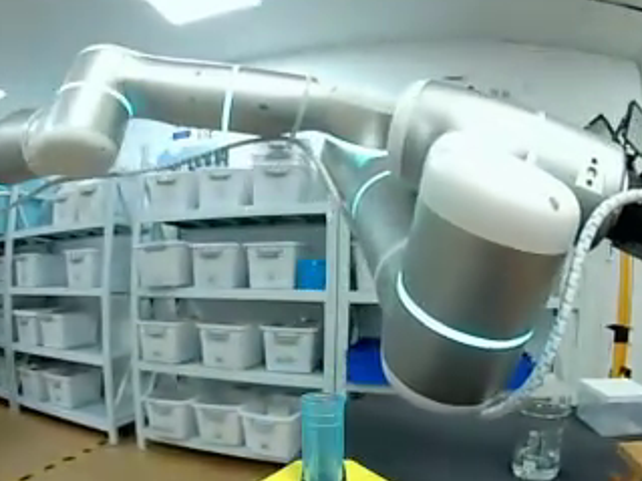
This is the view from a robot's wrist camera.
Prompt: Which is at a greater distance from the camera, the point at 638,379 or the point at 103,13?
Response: point at 103,13

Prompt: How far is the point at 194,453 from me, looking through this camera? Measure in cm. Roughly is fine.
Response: 213

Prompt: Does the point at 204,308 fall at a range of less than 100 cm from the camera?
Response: no

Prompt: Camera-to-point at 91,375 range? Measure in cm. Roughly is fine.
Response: 257

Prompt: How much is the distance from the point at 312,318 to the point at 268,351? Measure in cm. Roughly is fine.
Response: 44

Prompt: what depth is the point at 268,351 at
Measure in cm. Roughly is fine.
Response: 208

